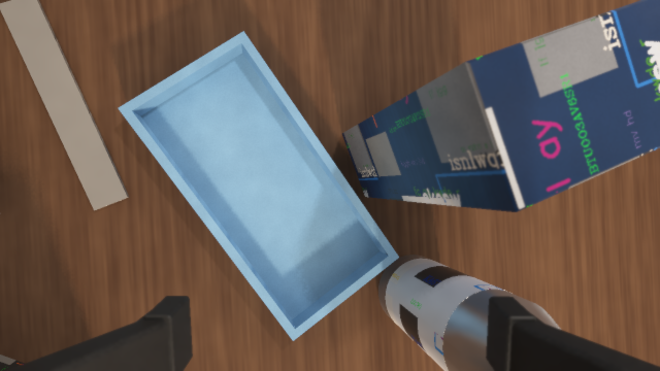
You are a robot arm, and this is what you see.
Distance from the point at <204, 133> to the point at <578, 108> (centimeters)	20.0
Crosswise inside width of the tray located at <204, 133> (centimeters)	7.5
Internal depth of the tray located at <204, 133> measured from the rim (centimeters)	1.7
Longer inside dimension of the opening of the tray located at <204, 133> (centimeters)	16.2
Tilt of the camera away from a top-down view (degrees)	11
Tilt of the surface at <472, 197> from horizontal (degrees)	90
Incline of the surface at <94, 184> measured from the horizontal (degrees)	0
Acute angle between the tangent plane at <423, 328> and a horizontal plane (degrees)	90
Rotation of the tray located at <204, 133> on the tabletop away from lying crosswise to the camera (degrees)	55
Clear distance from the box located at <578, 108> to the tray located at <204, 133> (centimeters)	0.9
